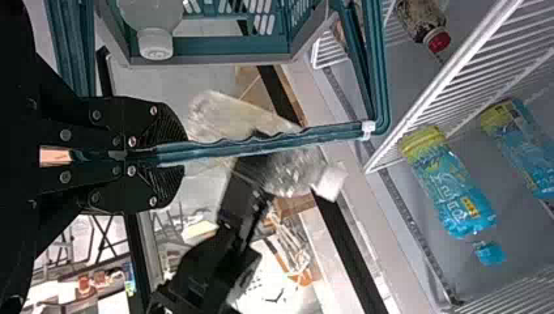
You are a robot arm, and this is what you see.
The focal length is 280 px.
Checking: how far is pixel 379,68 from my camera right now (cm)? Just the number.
22
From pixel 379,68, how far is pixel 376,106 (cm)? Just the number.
3
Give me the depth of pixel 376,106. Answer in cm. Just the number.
22
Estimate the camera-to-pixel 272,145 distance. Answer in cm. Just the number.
18
